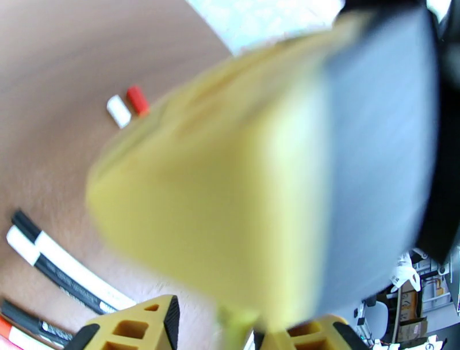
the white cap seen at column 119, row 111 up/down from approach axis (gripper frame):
0.041 meters up
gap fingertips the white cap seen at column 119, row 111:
0.227 meters
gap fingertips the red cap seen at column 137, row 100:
0.246 meters
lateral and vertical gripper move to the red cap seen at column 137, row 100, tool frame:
0.098 meters left, 0.049 meters up
